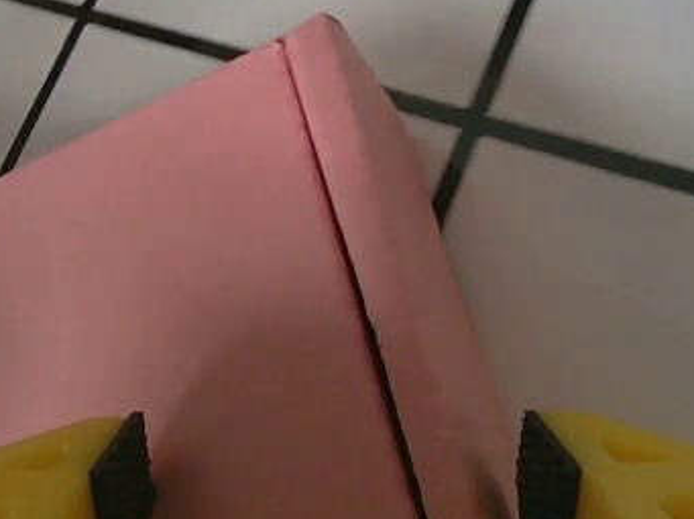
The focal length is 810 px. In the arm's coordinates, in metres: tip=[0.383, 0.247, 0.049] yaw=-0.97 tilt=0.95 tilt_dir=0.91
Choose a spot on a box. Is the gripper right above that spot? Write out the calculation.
Box: pixel (174, 316)
Spot straight below the gripper: (332, 457)
Gap right in the image ≈ -0.021 m
Gap up in the image ≈ 0.018 m
Image right, in the arm's axes = (cos(yaw), sin(yaw)) = (cos(-0.97), sin(-0.97)) = (0.565, -0.825)
Image up, in the arm's axes = (-sin(yaw), cos(yaw)) = (0.825, 0.565)
Move = gap right · image right + gap up · image up = -0.021 · (0.565, -0.825) + 0.018 · (0.825, 0.565) = (0.003, 0.027) m
Target = tip + move = (0.383, 0.247) + (0.003, 0.027) = (0.386, 0.274) m
Length of the move = √(0.003² + 0.027²) = 0.027 m
Lined up (within 0.02 m)? 0.027 ≥ 0.02, so no
